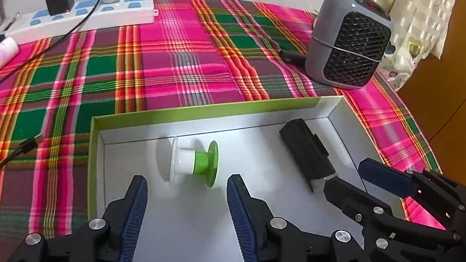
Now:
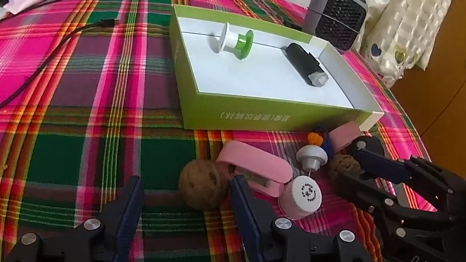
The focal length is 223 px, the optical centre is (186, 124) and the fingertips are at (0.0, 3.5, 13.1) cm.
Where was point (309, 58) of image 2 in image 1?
[313, 149]
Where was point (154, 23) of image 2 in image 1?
[84, 128]
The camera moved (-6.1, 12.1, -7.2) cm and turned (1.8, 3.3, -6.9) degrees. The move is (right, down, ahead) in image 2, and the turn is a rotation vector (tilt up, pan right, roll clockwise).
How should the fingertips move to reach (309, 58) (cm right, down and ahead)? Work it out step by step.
Same point in image 1: (313, 149)
Lens distortion: too large to triangulate
Estimated depth ≈ 23.8 cm
Right of the camera ≈ 15.2 cm
Down from the camera ≈ -8.1 cm
From the fingertips = (right, down, depth) - fingertips = (15.2, -8.1, 23.8) - (0.0, 3.5, 13.1) = (15.2, -11.6, 10.7) cm
Would closing now pinch that exact spot? no
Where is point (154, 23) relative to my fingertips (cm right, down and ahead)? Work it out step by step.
Same point in image 1: (84, 128)
Lens distortion: too large to triangulate
Estimated depth ≈ 24.9 cm
Right of the camera ≈ -3.9 cm
Down from the camera ≈ -12.2 cm
From the fingertips = (right, down, depth) - fingertips = (-3.9, -12.2, 24.9) - (0.0, 3.5, 13.1) = (-3.9, -15.7, 11.8) cm
Would closing now pinch that exact spot? no
